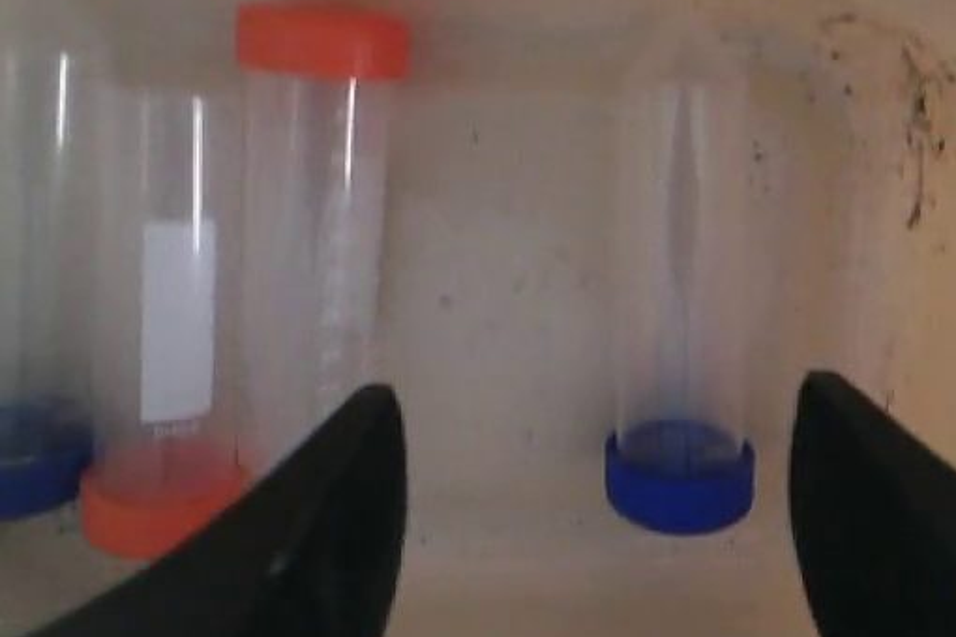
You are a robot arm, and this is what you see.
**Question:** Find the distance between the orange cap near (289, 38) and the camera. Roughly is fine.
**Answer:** Around 19 cm

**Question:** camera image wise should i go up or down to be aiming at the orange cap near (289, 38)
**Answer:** Up

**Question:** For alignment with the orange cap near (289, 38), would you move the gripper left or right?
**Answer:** Left

